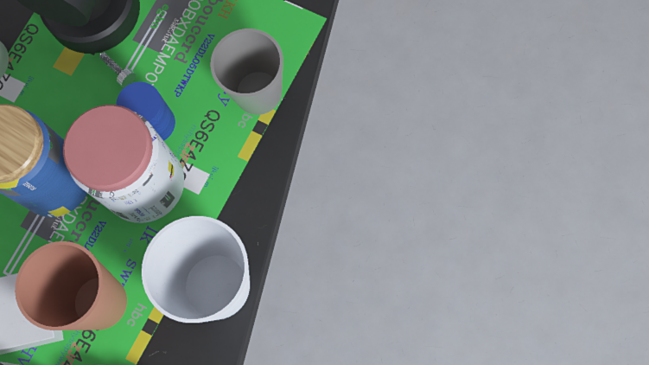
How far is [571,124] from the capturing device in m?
1.79

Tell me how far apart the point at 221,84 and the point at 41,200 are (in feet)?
0.65

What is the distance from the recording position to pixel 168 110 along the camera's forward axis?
33.43 inches

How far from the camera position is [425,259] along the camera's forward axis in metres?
1.73

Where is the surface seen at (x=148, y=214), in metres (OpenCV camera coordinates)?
(-0.167, 0.030, 0.820)

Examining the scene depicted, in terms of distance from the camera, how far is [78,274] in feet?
2.67

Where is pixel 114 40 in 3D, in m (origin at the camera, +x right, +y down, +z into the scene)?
(-0.216, -0.146, 0.890)

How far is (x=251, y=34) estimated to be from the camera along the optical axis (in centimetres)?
81.7

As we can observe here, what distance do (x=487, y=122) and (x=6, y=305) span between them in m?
1.20

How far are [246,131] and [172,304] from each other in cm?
19.9

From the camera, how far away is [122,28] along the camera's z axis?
0.88m

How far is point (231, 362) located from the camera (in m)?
0.81

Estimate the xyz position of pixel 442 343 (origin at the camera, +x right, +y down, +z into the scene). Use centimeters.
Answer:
(23.1, 31.4, 168.8)

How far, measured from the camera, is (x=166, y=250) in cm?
77.0

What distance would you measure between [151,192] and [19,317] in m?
0.18

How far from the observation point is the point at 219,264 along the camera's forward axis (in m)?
0.83

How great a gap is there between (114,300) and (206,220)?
0.389 feet
